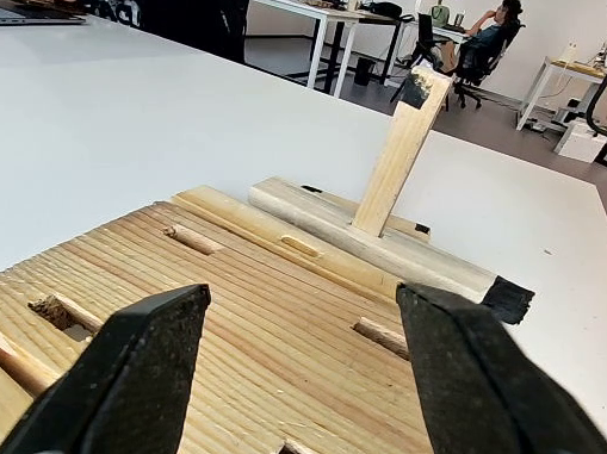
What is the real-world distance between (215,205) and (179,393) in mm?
200

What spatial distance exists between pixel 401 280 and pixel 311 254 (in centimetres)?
6.1

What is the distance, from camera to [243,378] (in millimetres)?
148

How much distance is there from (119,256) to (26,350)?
0.067 m

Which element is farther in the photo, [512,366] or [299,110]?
[299,110]

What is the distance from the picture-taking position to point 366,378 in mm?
163

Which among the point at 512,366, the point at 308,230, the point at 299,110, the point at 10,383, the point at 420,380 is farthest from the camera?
the point at 299,110

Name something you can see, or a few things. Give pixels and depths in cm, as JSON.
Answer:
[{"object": "tilted crossbar", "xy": [400, 157], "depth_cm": 24.5}, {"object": "seat board", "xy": [256, 354], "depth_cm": 16.0}]

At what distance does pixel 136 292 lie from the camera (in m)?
0.174

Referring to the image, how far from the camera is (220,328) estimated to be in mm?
169

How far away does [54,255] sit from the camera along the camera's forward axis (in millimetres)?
182

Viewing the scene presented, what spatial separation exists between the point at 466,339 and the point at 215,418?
10.5 centimetres

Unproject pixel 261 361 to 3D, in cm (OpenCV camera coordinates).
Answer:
(-1.9, 6.1, 15.7)

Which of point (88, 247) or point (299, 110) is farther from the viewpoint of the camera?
point (299, 110)

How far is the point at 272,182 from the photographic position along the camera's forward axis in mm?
313

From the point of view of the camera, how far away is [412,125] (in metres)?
0.237

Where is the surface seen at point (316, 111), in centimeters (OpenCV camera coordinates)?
(2.0, -18.3, 60.6)

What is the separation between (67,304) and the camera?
16.1 cm
